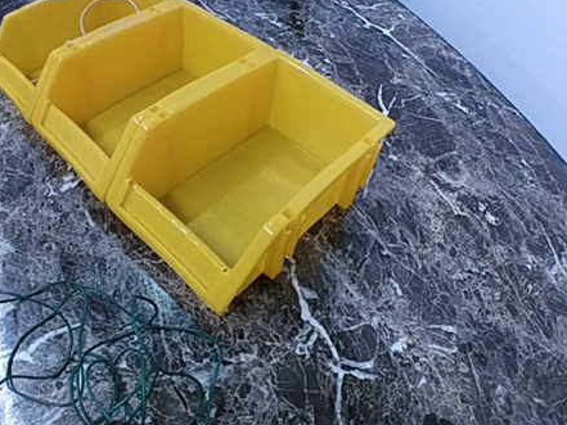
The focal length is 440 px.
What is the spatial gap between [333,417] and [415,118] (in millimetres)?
316

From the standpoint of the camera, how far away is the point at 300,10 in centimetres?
55.4

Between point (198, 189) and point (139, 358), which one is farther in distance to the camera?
point (198, 189)

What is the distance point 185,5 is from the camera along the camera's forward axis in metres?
0.38

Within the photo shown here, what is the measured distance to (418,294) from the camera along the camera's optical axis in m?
0.32

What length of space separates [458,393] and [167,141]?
27.2 centimetres

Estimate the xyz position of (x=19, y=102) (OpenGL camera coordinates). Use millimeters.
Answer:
(-239, 102, -343)

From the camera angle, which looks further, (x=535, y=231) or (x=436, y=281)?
(x=535, y=231)

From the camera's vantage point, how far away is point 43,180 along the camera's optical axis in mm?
336

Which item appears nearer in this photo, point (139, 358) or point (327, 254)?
point (139, 358)

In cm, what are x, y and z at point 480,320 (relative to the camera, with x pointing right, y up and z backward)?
(15.4, -8.4, -31.5)

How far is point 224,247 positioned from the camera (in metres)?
0.32

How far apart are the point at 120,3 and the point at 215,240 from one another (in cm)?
29.8

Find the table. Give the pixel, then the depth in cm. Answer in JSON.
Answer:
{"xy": [495, 235], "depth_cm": 36.7}

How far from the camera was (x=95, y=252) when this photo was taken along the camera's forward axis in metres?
0.30

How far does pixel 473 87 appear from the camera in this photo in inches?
19.88

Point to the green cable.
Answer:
(109, 357)

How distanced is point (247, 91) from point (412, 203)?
16.9 centimetres

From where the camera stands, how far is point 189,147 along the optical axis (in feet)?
1.06
